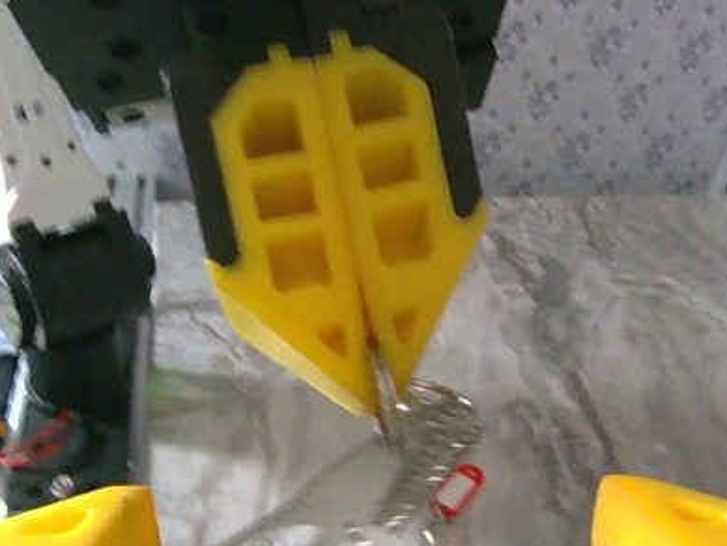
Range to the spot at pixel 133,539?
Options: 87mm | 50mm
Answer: 87mm
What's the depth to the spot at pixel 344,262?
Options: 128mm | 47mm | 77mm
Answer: 128mm
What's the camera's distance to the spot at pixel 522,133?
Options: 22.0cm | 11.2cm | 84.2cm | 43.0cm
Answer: 84.2cm
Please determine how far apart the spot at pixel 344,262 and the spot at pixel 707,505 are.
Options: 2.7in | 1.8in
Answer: 2.7in
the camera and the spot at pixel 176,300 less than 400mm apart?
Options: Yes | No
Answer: No
